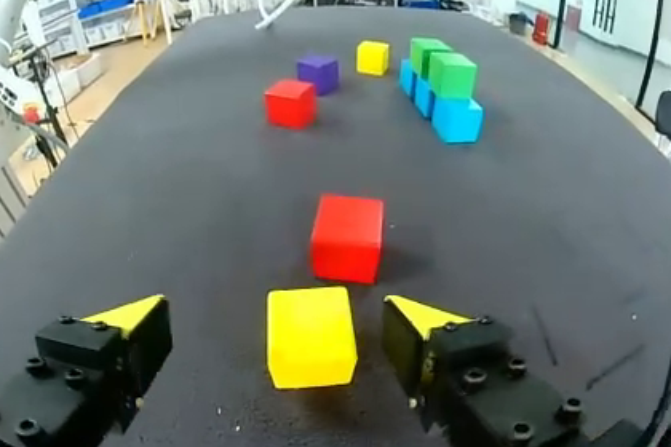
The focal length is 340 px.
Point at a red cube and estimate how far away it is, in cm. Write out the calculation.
Position in the image: (345, 237)
Edge pixels: (312, 235), (382, 243)
Size in pixels = √((382 - 312)² + (243 - 235)²) = 70 px
True size ≈ 3.0 cm
Distance from the camera = focal length · true size / size in pixels = 340 · 3.0 / 70 = 14.6 cm
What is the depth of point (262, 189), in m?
0.22
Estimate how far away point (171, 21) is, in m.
3.75
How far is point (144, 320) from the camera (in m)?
0.08
